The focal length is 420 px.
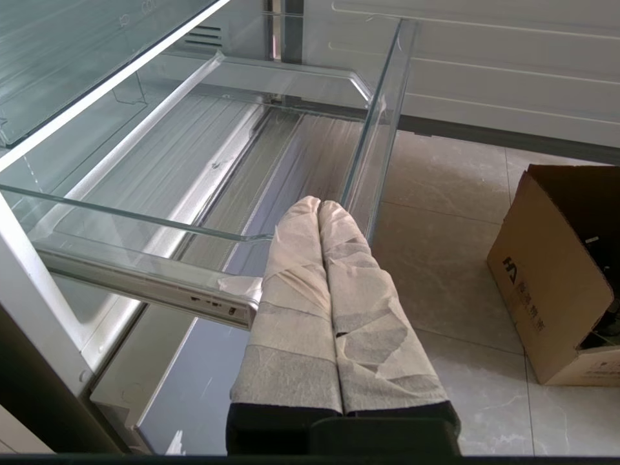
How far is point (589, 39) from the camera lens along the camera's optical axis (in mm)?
525

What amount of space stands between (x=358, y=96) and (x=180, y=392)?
479 mm

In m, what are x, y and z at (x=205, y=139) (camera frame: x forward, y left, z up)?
(0.568, 0.144, 0.128)

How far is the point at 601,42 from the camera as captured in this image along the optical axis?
0.524 metres

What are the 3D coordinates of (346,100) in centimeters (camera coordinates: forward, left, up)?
(65.1, -5.5, 20.2)

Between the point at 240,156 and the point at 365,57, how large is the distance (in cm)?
22.8

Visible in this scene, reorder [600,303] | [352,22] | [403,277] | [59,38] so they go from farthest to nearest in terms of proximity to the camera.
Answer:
[403,277] → [600,303] → [352,22] → [59,38]

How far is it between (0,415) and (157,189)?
266 mm

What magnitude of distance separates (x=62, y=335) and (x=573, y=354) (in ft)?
3.771

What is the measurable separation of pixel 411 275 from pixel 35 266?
129.4cm

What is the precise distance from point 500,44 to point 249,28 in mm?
342

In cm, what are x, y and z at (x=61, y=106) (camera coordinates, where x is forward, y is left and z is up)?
(30.7, 18.9, 9.6)

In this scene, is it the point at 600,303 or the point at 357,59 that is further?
the point at 600,303

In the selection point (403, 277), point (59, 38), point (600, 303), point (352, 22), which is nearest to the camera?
point (59, 38)

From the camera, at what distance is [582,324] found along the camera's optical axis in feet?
3.385

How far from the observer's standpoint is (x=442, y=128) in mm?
653

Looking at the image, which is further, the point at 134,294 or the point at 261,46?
the point at 261,46

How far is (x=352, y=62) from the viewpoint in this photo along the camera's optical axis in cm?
61.4

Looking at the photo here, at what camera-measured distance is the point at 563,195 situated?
132.5 centimetres

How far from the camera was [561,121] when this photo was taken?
1.959 ft

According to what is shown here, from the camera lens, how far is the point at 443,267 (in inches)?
58.54

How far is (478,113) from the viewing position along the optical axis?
0.619m

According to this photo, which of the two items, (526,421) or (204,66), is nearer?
(204,66)
